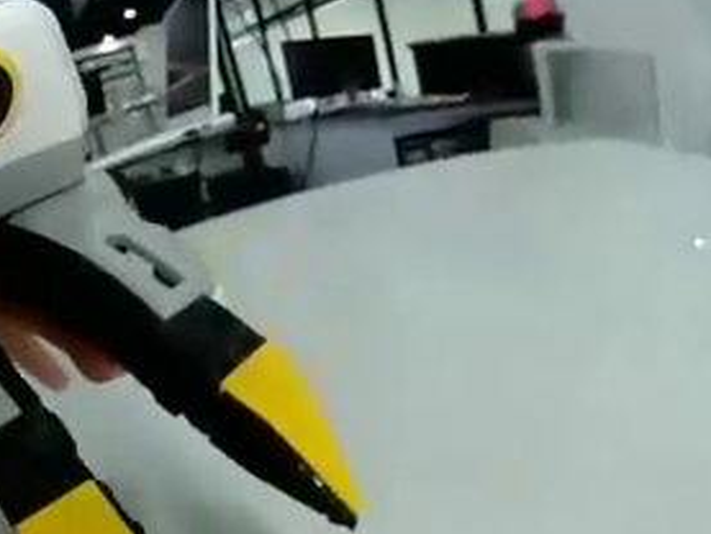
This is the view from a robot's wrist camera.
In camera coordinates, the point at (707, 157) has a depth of 0.852 metres.
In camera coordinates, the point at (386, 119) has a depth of 2.155 metres.
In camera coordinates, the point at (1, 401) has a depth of 0.097 metres.
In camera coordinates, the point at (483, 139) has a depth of 2.327 metres.
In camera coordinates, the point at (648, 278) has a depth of 0.331 metres.
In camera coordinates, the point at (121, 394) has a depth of 0.259 metres.
